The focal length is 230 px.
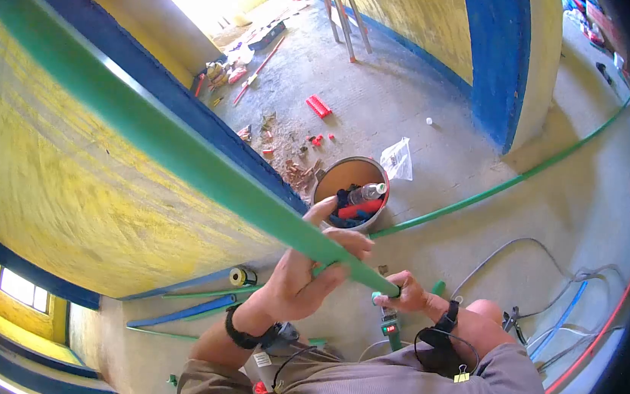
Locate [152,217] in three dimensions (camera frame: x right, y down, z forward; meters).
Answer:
(-0.478, 0.068, 0.570)

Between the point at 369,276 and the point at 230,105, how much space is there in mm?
2075

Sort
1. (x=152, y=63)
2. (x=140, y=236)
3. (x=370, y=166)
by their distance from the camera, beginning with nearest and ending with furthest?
(x=152, y=63), (x=140, y=236), (x=370, y=166)

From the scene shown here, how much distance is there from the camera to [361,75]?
4.284ft

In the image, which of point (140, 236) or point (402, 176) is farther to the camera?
point (402, 176)

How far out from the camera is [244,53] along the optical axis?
2.30m

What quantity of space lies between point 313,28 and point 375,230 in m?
2.21

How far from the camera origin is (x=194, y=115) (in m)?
0.51

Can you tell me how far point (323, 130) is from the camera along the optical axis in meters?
1.25

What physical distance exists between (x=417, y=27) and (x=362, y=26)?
40.4 centimetres

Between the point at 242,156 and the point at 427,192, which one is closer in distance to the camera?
the point at 242,156

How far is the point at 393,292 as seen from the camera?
1.323 ft

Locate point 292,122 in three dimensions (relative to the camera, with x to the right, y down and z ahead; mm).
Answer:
(-137, -462, 1394)

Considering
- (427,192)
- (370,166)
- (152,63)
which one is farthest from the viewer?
(370,166)

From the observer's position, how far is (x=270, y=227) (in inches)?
6.41

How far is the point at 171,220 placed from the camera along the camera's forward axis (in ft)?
1.97

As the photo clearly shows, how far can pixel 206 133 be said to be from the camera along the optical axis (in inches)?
20.96

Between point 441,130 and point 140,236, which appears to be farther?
point 441,130

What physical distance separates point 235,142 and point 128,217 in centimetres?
41.2

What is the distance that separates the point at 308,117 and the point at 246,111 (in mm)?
650

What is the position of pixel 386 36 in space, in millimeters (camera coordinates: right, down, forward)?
(560, -1170, 1369)

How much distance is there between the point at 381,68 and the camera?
4.168 feet

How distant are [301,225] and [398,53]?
1539 millimetres
